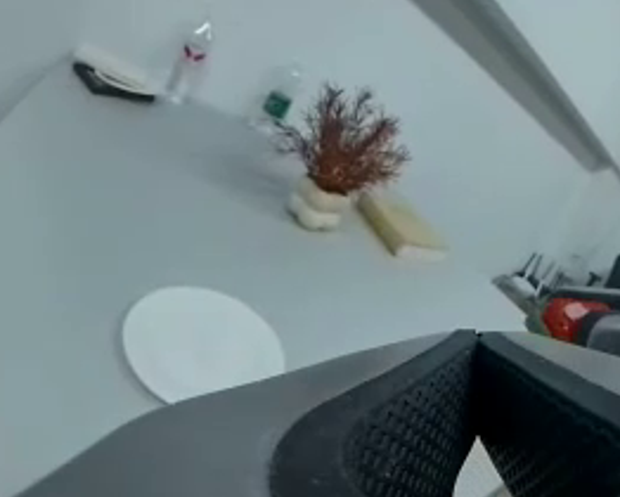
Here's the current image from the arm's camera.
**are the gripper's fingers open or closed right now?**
the gripper looks closed, with its finger tips touching.

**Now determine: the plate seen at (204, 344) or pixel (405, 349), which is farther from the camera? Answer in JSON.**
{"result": "plate seen at (204, 344)"}

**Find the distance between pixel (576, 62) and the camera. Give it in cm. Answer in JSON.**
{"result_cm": 107.5}

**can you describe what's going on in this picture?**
a gripper with dark textured fingers is over a pale tabletop, seen at a tilt. there's a round white dish on the table, and further back a reddish-brown plant in a cream pot, a tan block-like object, two clear bottles and a black and white item. off to the right there's some clutter, including something bright red.

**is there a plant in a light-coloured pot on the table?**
yes, a reddish-brown one

